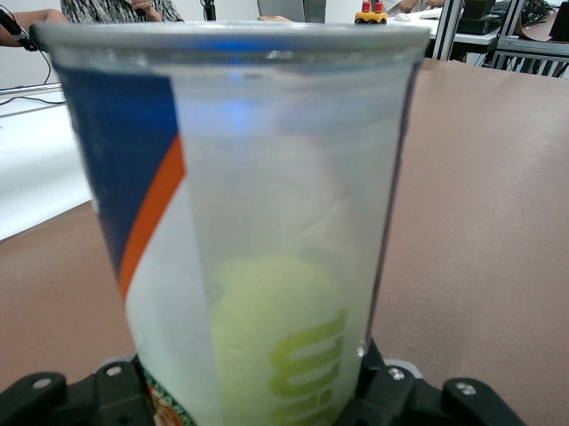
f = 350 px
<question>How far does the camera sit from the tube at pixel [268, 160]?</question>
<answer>About 0.070 m</answer>
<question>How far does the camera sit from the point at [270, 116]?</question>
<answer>About 0.066 m</answer>
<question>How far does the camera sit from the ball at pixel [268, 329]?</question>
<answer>About 0.087 m</answer>
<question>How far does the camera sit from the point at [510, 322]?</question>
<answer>About 0.274 m</answer>
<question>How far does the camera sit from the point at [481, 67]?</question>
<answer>About 0.953 m</answer>
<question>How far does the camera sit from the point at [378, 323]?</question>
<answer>About 0.275 m</answer>
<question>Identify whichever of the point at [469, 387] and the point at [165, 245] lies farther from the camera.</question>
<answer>The point at [469, 387]</answer>
